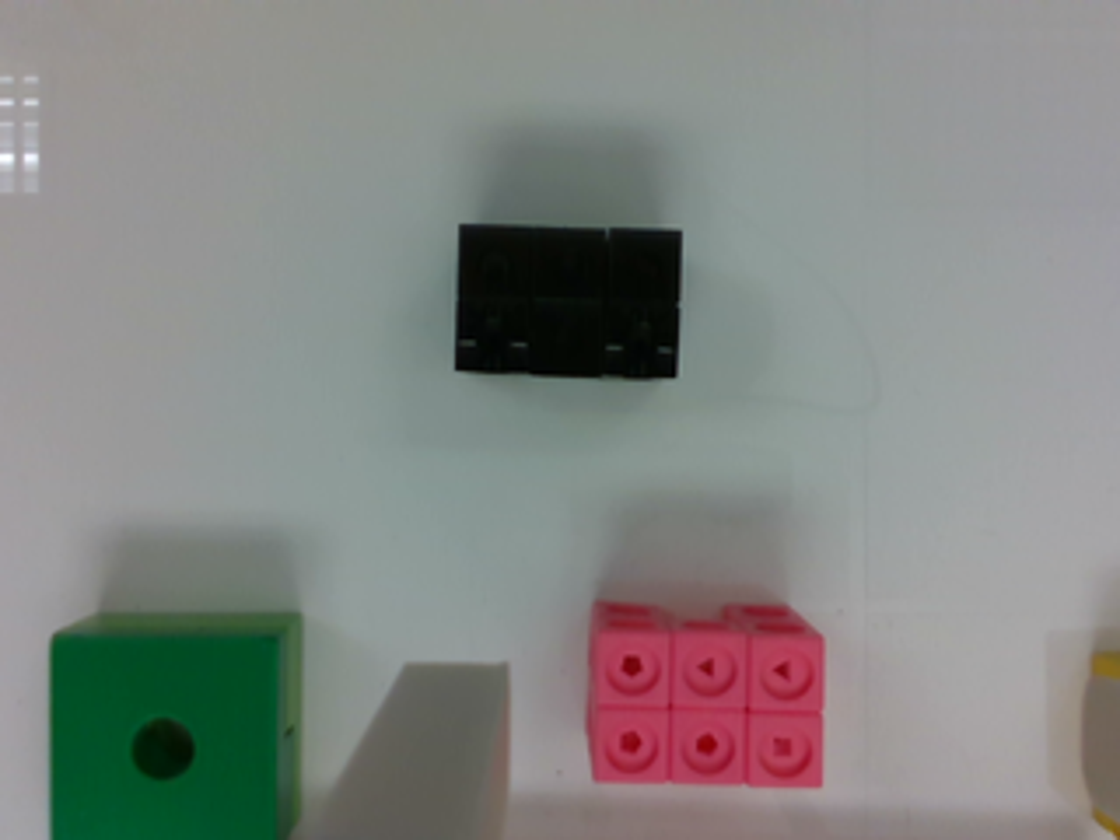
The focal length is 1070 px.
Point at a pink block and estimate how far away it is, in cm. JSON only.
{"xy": [782, 743], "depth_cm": 28.4}
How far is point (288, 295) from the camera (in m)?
0.311
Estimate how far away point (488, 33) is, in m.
0.309
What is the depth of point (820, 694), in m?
0.278
